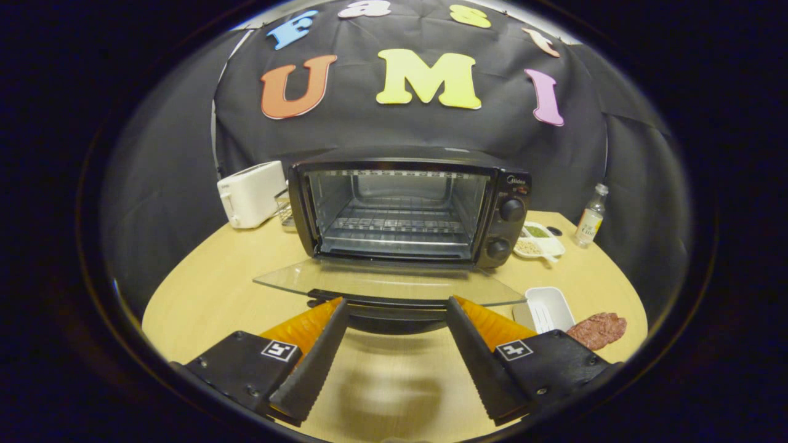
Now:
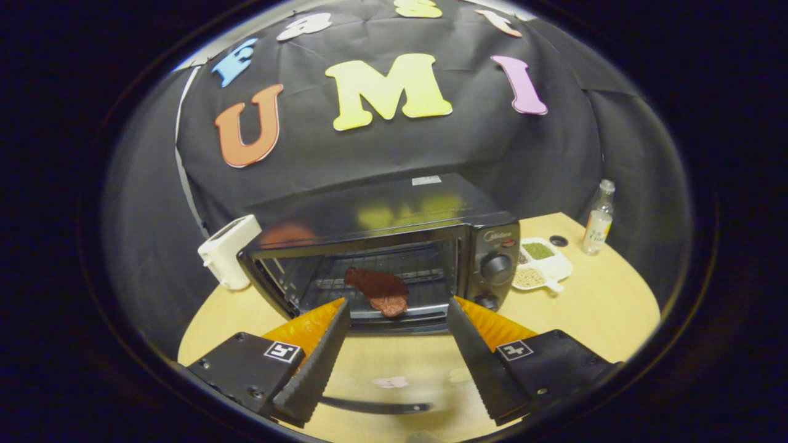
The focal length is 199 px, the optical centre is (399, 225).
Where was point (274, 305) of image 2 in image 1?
[301, 227]
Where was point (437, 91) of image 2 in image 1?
[471, 89]
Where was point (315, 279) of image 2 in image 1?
[340, 217]
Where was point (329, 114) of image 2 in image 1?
[373, 88]
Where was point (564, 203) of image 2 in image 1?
[563, 205]
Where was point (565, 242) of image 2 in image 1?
[559, 233]
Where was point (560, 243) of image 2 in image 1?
[555, 233]
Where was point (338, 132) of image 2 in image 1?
[379, 104]
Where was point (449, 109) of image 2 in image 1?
[478, 105]
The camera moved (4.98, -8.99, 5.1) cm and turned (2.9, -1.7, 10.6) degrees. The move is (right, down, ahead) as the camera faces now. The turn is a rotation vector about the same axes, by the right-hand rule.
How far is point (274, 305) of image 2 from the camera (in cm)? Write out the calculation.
Same point in image 1: (301, 227)
Lens distortion: too large to triangulate
Depth by eye: about 22.5 cm
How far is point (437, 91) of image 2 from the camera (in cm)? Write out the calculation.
Same point in image 1: (471, 89)
Lens distortion: too large to triangulate
Depth by eye: about 44.8 cm
